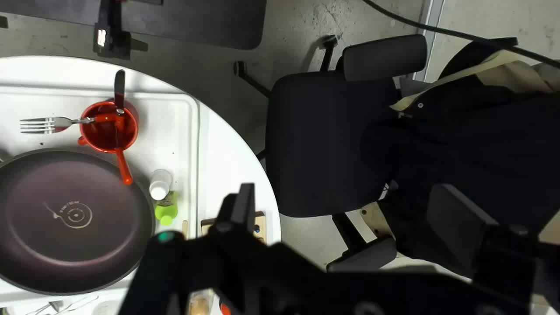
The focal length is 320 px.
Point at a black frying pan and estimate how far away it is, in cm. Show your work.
Position in the image: (74, 218)
Opposite edges: (77, 152), (77, 293)
Size in the image = 293 - 152 = 141 px
Real size ≈ 28.4 cm
Depth = focal length · real size / size in the image = 320 · 28.4 / 141 = 64.5 cm
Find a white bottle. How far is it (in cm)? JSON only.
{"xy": [160, 186], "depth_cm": 61.6}
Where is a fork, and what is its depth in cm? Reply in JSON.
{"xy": [48, 124], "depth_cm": 52.3}
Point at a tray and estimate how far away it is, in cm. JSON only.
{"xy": [164, 127], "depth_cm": 64.8}
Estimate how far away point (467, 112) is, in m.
0.73
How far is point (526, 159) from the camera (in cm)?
63.6
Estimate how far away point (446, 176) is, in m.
0.82
